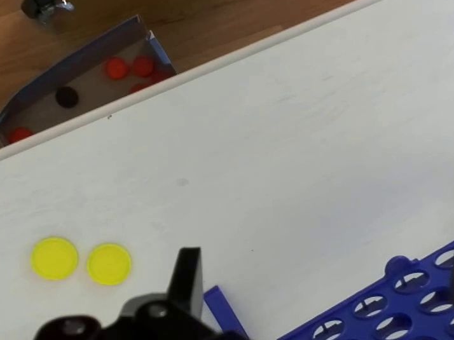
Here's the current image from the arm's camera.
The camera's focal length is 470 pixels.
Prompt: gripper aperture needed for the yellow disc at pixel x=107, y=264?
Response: around 1.2 in

